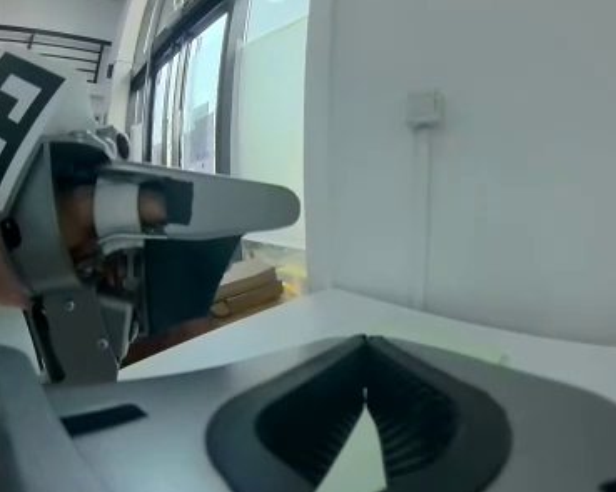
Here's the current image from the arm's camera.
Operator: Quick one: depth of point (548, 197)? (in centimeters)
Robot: It's 36.5 cm away.
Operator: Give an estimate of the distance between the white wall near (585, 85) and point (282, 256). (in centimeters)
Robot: About 149.4 cm, straight-line.
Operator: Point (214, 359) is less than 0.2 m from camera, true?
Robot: No
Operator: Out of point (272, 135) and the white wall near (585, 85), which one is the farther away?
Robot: It would be point (272, 135).
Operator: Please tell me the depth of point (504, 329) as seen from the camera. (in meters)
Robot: Looks like 0.474 m.
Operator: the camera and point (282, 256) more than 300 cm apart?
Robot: No
